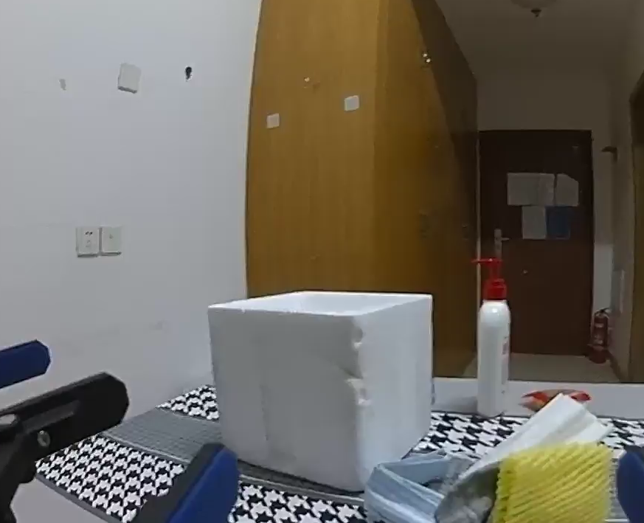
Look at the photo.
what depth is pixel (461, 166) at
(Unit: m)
3.22 meters.
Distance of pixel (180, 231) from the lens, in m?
1.58 meters.
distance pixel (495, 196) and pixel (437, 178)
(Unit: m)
1.54 meters.
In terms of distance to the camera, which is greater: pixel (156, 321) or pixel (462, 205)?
Pixel (462, 205).
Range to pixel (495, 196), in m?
3.81 meters.
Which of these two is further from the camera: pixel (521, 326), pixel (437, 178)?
Pixel (521, 326).
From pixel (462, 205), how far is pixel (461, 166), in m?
0.30 meters.
